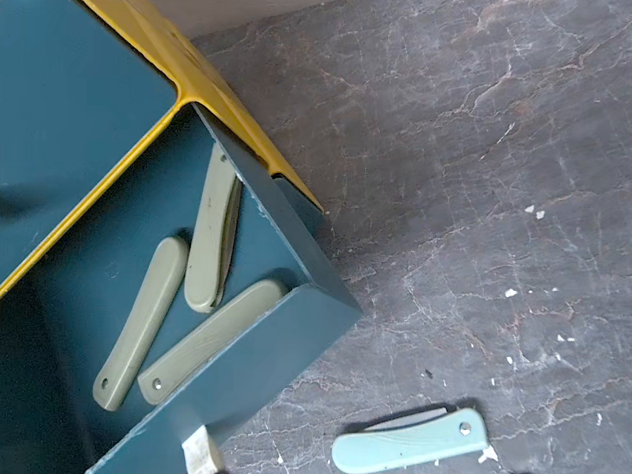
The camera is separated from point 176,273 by 27.4 cm.
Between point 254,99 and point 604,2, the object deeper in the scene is point 254,99.
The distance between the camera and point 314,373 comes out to 30.8 cm.
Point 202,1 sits 45.7 cm from the camera.
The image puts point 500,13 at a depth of 32.4 cm.
